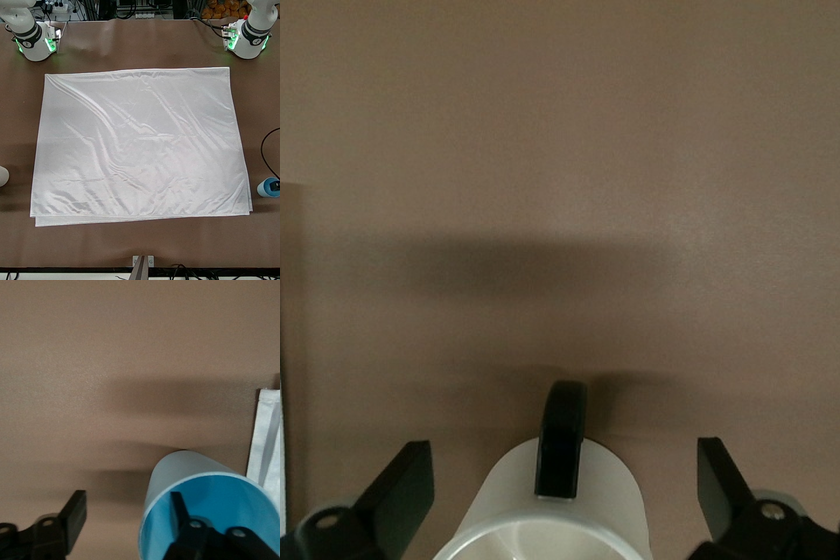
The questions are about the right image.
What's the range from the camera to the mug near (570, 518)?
16.0 cm
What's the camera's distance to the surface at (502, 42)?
23.5 cm
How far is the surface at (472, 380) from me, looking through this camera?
24.5 cm
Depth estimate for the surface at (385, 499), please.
11.9 cm
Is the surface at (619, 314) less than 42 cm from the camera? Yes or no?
yes
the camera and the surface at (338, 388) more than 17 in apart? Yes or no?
no
